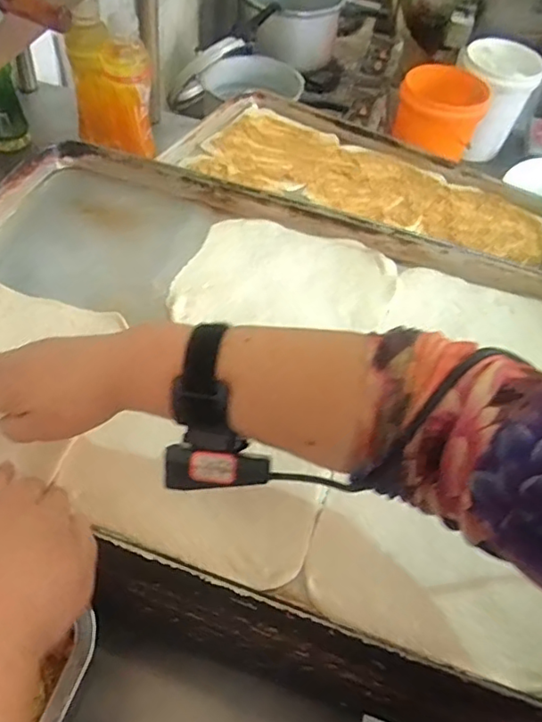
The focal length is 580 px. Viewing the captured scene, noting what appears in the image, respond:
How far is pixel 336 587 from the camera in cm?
39.1

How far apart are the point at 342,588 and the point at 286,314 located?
0.251 metres

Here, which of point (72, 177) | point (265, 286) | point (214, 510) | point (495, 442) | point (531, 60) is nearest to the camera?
point (495, 442)

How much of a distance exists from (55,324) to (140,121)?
0.486 meters

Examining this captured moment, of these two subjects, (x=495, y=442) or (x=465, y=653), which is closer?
(x=495, y=442)

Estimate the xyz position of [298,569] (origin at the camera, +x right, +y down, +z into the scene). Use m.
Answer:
(0.019, 0.146, 0.393)

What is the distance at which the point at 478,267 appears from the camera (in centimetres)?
60.4

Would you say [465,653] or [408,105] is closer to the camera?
[465,653]

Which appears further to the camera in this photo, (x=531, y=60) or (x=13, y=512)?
(x=531, y=60)

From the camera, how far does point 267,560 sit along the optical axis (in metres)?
0.394

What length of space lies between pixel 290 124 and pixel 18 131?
0.458 metres

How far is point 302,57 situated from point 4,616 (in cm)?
200.3

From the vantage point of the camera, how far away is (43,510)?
32.8 cm

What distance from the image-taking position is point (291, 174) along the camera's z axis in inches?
38.47

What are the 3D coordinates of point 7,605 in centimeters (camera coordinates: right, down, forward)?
(-12.6, 11.7, 25.8)

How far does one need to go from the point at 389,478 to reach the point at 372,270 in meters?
0.310

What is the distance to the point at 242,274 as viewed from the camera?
0.568 meters

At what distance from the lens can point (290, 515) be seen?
0.418m

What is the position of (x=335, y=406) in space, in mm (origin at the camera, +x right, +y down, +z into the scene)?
(34, 26, 312)

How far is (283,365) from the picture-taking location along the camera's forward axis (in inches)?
12.79

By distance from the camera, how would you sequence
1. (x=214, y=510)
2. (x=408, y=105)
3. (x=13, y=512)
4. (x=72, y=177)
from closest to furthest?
(x=13, y=512) → (x=214, y=510) → (x=72, y=177) → (x=408, y=105)

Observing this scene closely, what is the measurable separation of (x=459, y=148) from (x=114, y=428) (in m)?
2.119

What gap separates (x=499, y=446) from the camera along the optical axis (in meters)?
0.272
